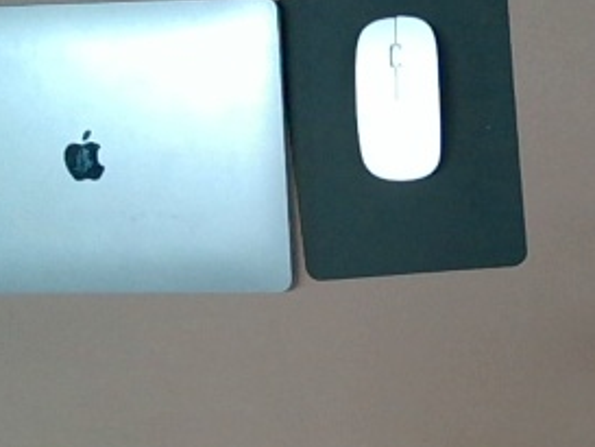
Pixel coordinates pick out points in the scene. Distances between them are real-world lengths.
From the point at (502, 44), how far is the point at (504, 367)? That's roughly 23.6 cm.
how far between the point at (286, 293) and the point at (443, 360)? Just about 12.8 cm.
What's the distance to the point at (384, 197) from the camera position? Roughly 61.5 cm from the viewpoint.
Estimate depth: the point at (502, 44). About 58.1 cm from the camera.
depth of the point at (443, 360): Somewhere near 62.3 cm.
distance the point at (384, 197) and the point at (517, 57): I'd say 13.7 cm.
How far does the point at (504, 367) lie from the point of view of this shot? Roughly 61.3 cm.
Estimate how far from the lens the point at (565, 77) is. Looks like 57.4 cm.
